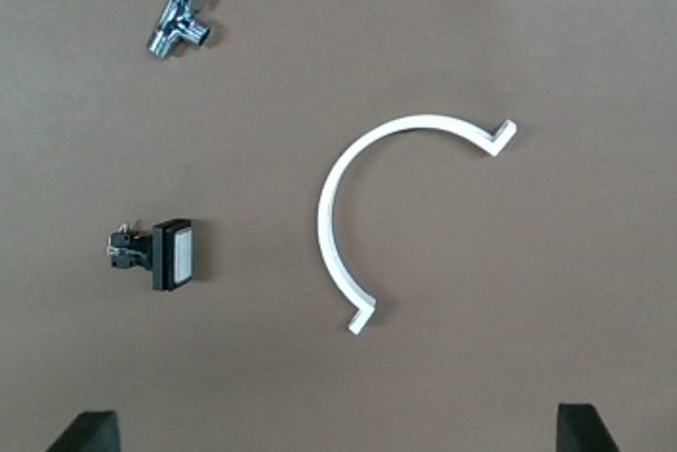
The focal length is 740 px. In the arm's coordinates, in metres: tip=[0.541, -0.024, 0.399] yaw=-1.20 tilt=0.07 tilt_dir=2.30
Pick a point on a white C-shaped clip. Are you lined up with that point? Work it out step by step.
White C-shaped clip: at (491, 143)
Spot straight below the gripper: (409, 166)
Gap right in the picture ≈ 0.060 m
Gap up in the picture ≈ 0.017 m
Picture right, in the arm's axes = (cos(yaw), sin(yaw)) = (cos(-1.20), sin(-1.20)) = (0.362, -0.932)
Picture up, in the arm's axes = (-sin(yaw), cos(yaw)) = (0.932, 0.362)
Move = gap right × picture right + gap up × picture up = 0.060 × (0.362, -0.932) + 0.017 × (0.932, 0.362) = (0.038, -0.050) m
New position = tip + move = (0.541, -0.024) + (0.038, -0.050) = (0.579, -0.074) m
Distance to move = √(0.038² + (-0.050)²) = 0.063 m
Lined up (within 0.02 m)? 0.063 ≥ 0.02, so no
